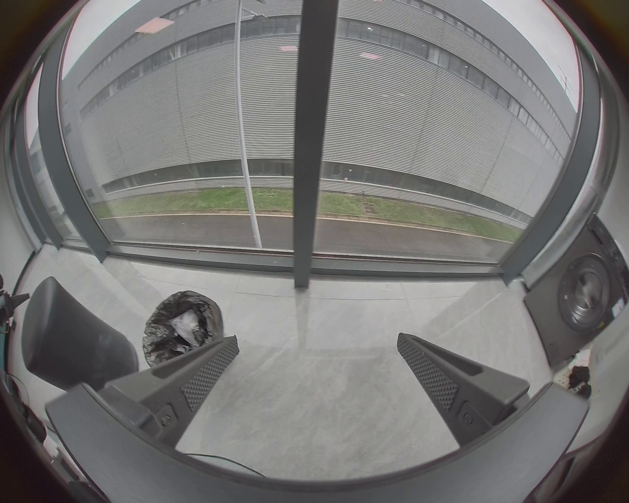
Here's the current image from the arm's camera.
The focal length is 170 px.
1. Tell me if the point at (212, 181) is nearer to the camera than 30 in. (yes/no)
Yes.
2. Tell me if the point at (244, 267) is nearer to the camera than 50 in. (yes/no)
Yes.
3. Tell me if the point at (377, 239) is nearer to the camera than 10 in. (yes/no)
No.
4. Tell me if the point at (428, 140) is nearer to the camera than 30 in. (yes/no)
Yes.
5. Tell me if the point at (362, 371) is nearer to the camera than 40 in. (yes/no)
Yes.
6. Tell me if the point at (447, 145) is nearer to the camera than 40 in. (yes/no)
Yes.
